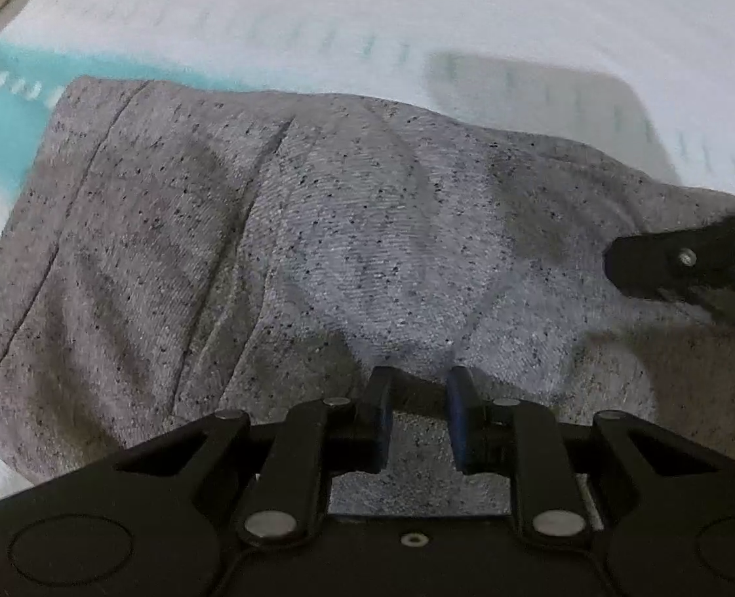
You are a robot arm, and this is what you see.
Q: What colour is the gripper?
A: The gripper is black.
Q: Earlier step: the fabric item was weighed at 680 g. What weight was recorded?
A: 680 g.
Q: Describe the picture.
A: A black gripper is held over a folded, speckled grey fabric item lying on a white sheet with teal markings.
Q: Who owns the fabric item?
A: Can't tell from the photo.
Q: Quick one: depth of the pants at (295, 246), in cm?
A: Somewhere near 15.0 centimetres.
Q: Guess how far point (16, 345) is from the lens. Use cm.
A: Looks like 13.4 centimetres.
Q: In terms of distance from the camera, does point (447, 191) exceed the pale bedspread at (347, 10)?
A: no
